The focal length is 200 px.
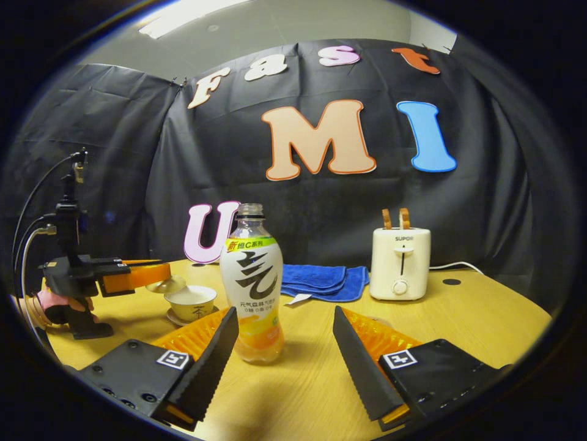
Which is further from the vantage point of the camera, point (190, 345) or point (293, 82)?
point (293, 82)

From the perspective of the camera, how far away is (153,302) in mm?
316

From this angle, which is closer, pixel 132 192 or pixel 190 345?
pixel 190 345

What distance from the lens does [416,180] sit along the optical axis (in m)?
0.516

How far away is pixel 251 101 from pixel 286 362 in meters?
0.966

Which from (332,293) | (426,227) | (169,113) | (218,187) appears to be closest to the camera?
(332,293)

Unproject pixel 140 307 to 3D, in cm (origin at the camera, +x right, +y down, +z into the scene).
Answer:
(-31.9, 20.3, 27.8)

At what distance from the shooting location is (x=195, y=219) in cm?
77.5

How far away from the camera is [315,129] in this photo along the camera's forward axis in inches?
24.51

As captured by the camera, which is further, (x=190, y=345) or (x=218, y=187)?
(x=218, y=187)

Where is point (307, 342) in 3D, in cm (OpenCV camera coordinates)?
(2.1, 19.1, 22.4)

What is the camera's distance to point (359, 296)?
37.3 cm

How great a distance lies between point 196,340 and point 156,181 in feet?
3.826

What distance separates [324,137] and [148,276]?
25.71 inches

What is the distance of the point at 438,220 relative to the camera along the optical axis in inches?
19.10

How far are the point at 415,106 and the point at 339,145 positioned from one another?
1.136 feet

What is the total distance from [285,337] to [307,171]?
1.827ft

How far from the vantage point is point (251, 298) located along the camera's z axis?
0.510 ft

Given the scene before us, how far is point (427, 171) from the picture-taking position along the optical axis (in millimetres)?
497

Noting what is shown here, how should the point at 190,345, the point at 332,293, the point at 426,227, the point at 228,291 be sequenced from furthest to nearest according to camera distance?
the point at 426,227 → the point at 332,293 → the point at 228,291 → the point at 190,345

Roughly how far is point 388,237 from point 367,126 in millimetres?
454

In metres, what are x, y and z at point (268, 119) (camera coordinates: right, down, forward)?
(-0.097, -0.452, 0.681)

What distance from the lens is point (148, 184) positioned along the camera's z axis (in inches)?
38.11
